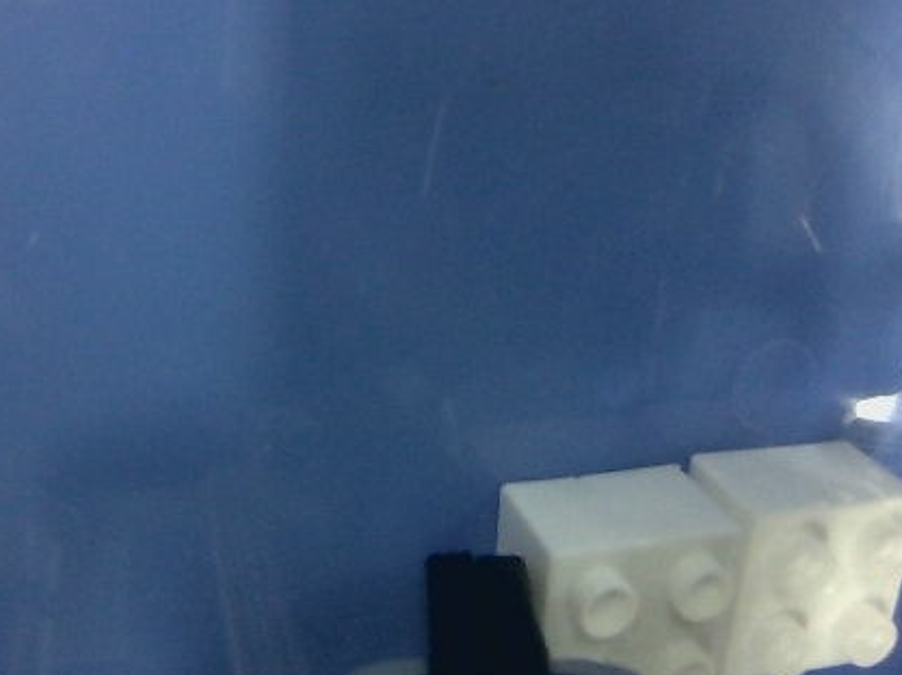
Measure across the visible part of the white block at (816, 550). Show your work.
True span ~ 3.5 cm
Endpoints: (801, 446), (833, 662)
Span in the image = sqrt((833 - 801)**2 + (662 - 446)**2) = 218 px
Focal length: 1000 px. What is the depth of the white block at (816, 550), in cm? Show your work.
Distance from the camera = focal length * true span / span in the image = 1000 * 3.5 / 218 = 16.1 cm
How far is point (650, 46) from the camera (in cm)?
14.5
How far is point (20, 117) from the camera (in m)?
0.12
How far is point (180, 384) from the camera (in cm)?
14.1
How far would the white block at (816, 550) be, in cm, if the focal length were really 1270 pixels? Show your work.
Distance from the camera = focal length * true span / span in the image = 1270 * 3.5 / 218 = 20.4 cm
